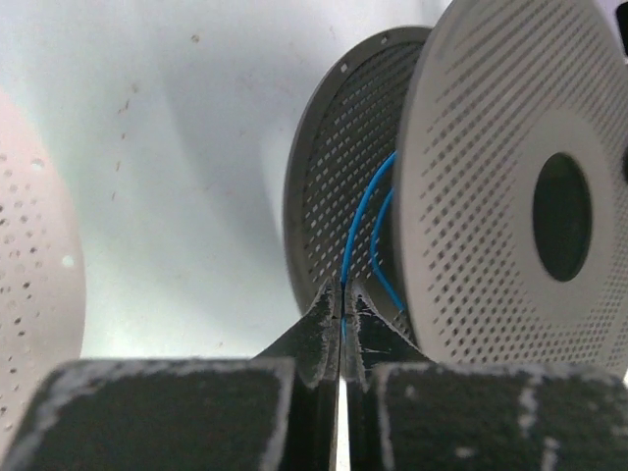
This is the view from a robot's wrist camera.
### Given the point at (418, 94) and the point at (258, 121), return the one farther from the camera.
point at (258, 121)

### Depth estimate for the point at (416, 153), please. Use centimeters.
11.7

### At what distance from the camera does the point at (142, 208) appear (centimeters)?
21.5

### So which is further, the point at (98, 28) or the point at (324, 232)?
point at (98, 28)

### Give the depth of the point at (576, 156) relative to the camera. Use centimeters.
17.0

